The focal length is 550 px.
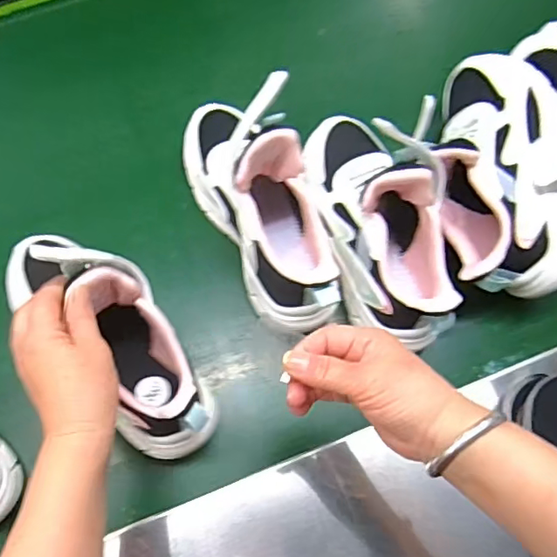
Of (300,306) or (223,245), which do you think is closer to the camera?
(300,306)

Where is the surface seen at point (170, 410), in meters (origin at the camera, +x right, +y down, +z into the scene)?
(-0.079, 0.096, 0.386)

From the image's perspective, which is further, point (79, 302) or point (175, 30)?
point (175, 30)

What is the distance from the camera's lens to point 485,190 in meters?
0.490

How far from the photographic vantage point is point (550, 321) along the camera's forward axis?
0.555 meters

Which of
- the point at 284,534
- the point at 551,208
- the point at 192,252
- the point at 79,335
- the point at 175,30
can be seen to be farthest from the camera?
the point at 175,30

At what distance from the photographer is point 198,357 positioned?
514 mm

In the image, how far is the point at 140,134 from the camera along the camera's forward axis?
0.595 meters

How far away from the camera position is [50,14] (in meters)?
0.622

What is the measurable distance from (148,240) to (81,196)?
8.8 centimetres

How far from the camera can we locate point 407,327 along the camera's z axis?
19.06 inches

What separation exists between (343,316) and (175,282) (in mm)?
164

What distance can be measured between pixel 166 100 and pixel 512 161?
1.133ft

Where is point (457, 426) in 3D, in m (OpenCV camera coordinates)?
(0.100, 0.085, 0.312)

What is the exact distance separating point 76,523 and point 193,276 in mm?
290

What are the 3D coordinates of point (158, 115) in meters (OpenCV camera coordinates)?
(-0.128, -0.167, 0.604)

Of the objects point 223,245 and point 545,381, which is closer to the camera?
point 545,381

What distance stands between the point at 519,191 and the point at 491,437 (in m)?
0.262

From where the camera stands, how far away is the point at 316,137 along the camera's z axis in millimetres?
559

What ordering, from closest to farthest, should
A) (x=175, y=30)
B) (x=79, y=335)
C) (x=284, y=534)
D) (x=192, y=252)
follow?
(x=79, y=335) → (x=284, y=534) → (x=192, y=252) → (x=175, y=30)

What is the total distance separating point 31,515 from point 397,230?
1.303 feet

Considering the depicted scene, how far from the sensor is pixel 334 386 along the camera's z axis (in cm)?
32.7

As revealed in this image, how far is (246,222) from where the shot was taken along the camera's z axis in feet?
1.529
